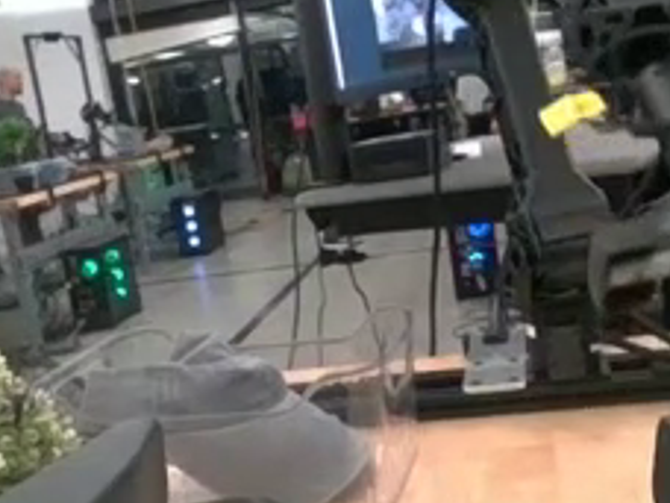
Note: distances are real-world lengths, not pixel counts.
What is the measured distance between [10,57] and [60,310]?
1494mm

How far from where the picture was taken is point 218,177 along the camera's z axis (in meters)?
5.020

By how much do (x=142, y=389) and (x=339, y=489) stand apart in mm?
146

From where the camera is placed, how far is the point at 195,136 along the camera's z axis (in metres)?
5.006

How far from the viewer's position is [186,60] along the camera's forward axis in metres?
4.997

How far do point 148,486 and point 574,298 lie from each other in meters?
0.701

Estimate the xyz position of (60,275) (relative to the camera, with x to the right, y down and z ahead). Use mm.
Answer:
(-1312, 113, 4502)

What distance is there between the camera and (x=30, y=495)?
0.273 feet

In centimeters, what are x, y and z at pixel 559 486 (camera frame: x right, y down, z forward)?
(14.8, 15.5, 62.7)

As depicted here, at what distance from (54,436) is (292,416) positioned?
7.91 inches

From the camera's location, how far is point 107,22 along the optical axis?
5081mm

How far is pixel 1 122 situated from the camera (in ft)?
16.036

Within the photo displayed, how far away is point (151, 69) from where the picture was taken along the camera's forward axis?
4.992 m

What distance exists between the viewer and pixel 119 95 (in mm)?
5013

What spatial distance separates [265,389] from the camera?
60.4cm

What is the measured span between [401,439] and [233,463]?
6.07 inches

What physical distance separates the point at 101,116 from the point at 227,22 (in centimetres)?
82.4

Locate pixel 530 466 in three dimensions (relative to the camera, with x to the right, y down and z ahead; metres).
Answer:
(0.137, 0.151, 0.667)
